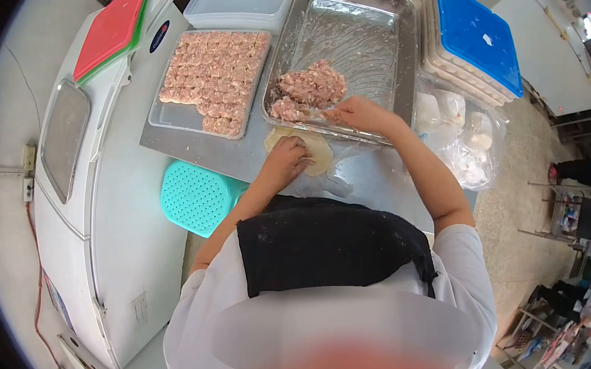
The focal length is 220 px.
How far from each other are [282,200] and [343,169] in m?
0.16

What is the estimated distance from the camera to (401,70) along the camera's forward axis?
445mm

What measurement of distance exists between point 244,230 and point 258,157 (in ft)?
0.91

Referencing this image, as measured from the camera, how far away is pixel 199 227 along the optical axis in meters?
0.78

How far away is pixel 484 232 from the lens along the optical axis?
1.20m

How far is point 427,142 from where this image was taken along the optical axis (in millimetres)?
395

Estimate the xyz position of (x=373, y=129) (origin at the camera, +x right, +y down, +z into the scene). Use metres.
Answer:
(0.137, -0.098, 0.363)

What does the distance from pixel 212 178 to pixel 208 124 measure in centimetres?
32.9

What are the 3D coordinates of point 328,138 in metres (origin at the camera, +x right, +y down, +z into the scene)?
(0.077, -0.106, 0.494)

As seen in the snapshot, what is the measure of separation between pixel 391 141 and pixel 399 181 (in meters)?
0.18

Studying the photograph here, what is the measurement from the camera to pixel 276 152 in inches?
16.97

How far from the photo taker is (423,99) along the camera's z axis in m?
0.40

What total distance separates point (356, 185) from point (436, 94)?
1.025 feet

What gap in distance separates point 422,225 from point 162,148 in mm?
740

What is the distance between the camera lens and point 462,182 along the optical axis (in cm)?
41.5

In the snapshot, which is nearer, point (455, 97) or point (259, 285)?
point (259, 285)

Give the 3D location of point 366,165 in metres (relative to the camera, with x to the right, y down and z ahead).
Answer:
(0.167, -0.044, 0.496)

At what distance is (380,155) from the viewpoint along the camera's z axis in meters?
0.49

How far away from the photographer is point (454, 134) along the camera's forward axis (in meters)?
0.36
